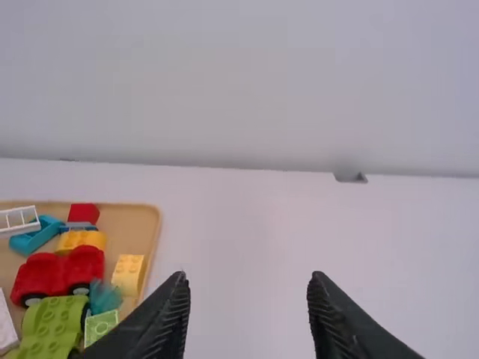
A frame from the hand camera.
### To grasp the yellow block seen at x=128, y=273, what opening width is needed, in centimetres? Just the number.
3.6

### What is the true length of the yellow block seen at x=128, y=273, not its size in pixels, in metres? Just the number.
0.053

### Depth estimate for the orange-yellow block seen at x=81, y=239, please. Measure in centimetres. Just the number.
39.1

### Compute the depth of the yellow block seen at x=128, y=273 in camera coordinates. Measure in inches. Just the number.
14.2

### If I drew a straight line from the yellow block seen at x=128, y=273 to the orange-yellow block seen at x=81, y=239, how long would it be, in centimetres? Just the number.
8.8

